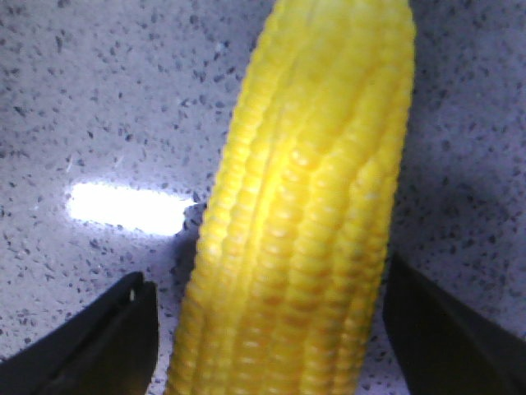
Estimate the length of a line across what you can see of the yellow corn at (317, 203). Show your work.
Real span: about 4.4 cm
Edge pixels: (216, 182), (390, 219)
Span in pixels = sqrt((390 - 216)^2 + (219 - 182)^2) = 178 px
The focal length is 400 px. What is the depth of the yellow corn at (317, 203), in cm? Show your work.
Distance from the camera = focal length * real span / span in pixels = 400 * 4.4 / 178 = 9.9 cm
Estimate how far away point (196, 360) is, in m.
0.100
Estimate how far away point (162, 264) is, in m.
0.141
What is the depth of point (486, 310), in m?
0.136
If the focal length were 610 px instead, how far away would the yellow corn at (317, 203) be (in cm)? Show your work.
Distance from the camera = focal length * real span / span in pixels = 610 * 4.4 / 178 = 15.1 cm
